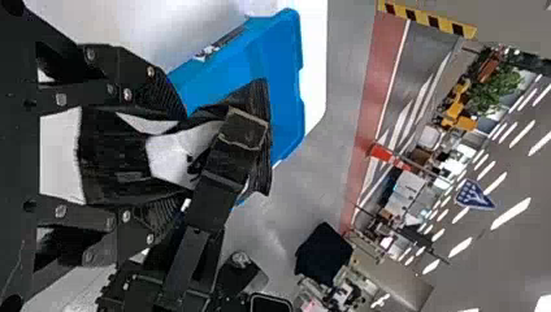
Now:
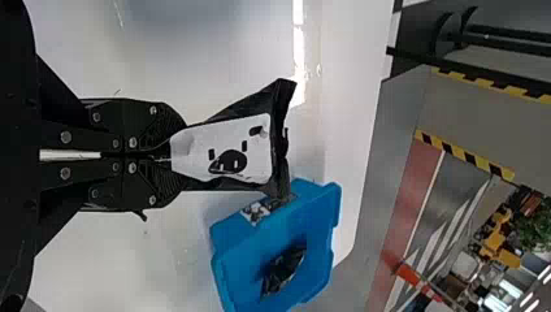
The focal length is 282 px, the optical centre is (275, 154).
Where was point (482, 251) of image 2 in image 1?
[444, 122]
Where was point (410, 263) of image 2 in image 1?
[381, 142]
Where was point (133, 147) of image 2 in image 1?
moved
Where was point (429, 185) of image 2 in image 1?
[394, 64]
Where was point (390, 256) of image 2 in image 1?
[363, 140]
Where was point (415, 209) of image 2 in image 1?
[382, 94]
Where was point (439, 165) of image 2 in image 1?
[403, 41]
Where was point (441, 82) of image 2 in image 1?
out of view
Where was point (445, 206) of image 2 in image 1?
[409, 85]
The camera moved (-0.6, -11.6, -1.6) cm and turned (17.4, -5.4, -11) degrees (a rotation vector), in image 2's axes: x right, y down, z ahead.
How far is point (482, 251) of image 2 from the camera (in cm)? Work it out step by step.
Match in image 1: (444, 122)
Lens distortion: small
With the camera's turn undone = (444, 122) rotated by (-17.4, 5.4, 11) degrees = (483, 248)
Shift in y = 248 − 251 = -3 px, too small to triangulate
Estimated depth ≈ 743.4 cm
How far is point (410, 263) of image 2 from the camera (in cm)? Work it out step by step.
Match in image 1: (381, 142)
Lens distortion: small
With the camera's turn undone = (381, 142) rotated by (-17.4, 5.4, 11) degrees = (410, 256)
Shift in y = 256 − 263 = -7 px, too small to triangulate
Estimated depth ≈ 486.0 cm
